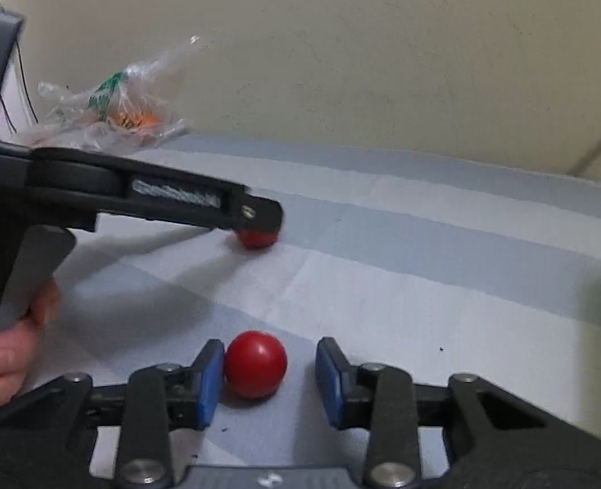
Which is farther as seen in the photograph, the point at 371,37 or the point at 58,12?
the point at 58,12

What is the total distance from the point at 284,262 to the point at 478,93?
21.5cm

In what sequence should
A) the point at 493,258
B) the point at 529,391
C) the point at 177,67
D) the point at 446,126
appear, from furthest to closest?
the point at 177,67, the point at 446,126, the point at 493,258, the point at 529,391

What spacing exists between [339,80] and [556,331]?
0.284 metres

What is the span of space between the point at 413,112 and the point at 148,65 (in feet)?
1.047

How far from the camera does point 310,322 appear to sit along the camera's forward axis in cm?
22.4

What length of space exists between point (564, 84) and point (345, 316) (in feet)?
0.845

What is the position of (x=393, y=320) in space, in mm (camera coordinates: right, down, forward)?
(51, 41, 215)

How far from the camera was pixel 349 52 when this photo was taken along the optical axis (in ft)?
1.104

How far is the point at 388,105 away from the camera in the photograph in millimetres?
351

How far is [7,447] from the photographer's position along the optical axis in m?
0.047

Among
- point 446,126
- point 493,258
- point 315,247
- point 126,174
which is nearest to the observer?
point 126,174

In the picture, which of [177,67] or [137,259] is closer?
[137,259]

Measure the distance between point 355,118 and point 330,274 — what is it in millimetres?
185

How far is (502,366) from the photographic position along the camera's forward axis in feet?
0.570

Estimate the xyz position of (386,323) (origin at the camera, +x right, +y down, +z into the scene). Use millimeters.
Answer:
(47, 43, 214)

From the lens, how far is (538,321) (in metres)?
0.190

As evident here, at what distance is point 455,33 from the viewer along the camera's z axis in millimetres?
284

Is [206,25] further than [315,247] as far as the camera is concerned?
Yes

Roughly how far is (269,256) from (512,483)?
9.47 inches

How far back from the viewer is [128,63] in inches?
17.72

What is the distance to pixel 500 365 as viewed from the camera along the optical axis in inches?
6.87

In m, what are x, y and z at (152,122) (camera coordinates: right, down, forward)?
(-0.186, -0.153, 0.474)
